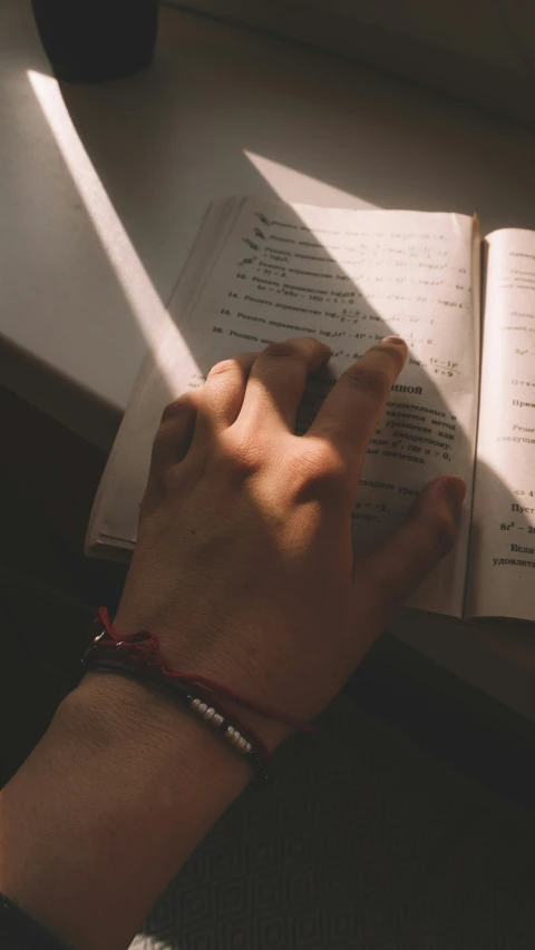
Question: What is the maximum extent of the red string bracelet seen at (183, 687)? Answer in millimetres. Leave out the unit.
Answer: 75

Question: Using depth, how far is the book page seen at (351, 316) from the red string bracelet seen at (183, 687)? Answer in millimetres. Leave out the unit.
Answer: 172

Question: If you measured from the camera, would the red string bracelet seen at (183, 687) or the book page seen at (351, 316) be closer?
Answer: red string bracelet

